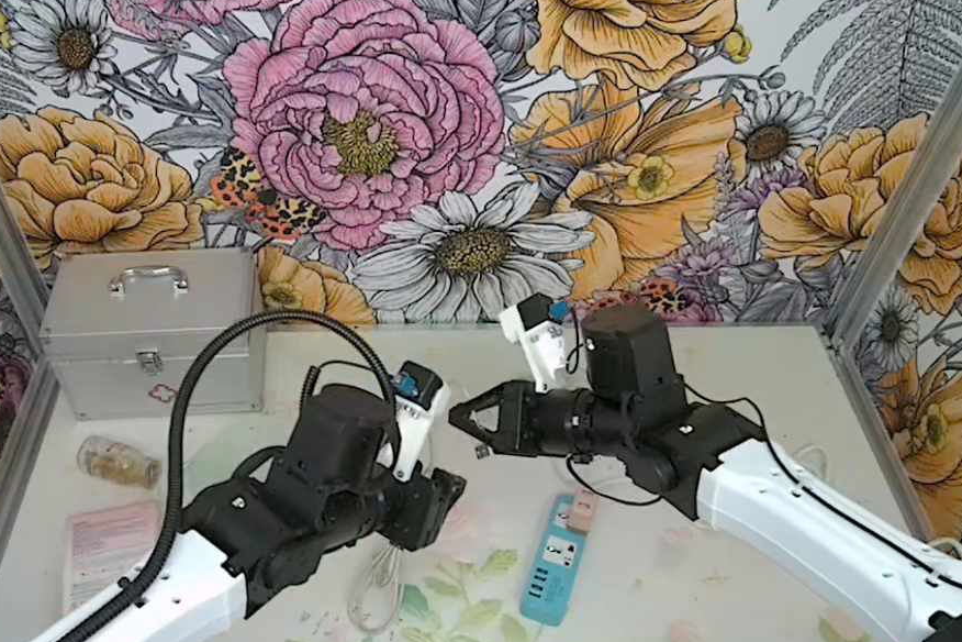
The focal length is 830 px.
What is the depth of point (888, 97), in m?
0.998
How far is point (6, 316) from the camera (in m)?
1.165
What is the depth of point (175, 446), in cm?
57.9
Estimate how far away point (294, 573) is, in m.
0.568
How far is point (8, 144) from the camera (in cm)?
103.7
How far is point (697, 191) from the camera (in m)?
1.091
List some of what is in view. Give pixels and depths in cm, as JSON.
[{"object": "small clear jar", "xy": [98, 456], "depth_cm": 104.6}]
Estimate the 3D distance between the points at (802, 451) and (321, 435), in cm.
77.1
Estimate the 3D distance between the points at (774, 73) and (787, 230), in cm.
24.9
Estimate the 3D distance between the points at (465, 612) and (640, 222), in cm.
57.6
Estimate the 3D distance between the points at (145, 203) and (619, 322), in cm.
71.8
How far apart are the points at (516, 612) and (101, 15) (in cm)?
81.0
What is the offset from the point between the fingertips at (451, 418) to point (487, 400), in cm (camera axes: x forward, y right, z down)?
-3.7, 3.1, -1.7
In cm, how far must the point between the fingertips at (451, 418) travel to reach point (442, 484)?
12.4
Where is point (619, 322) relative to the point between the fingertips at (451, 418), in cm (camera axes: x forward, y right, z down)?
-15.3, 12.6, -7.8
